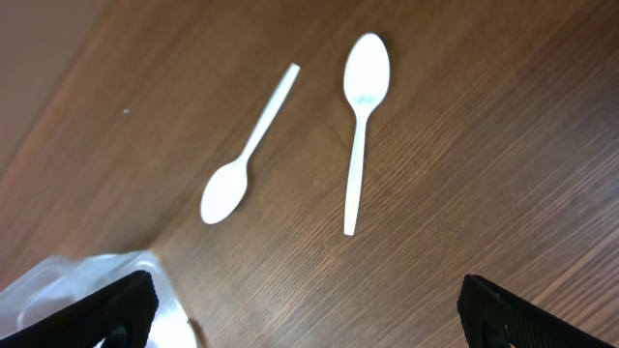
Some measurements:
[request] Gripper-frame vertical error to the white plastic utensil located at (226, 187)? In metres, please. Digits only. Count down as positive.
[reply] +0.066
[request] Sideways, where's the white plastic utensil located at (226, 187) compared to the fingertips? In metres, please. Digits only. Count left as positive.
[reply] +0.078
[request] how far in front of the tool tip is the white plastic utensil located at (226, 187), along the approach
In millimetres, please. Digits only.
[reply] 195
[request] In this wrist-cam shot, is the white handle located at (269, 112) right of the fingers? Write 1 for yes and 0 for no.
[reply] 0
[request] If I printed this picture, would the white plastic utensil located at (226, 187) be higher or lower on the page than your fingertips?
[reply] higher
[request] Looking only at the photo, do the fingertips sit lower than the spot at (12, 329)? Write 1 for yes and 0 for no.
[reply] 0
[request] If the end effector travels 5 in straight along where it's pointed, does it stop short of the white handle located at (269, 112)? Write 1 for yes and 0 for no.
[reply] 1
